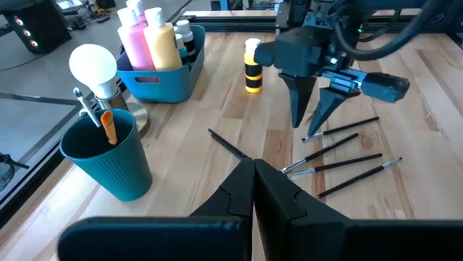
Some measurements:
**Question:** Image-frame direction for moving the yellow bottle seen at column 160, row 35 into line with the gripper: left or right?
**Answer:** right

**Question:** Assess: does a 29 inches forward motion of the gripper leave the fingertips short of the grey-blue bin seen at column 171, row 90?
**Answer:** no

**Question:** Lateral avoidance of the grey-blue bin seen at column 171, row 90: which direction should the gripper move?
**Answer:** right

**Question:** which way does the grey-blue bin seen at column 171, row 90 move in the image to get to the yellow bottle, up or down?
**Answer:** up

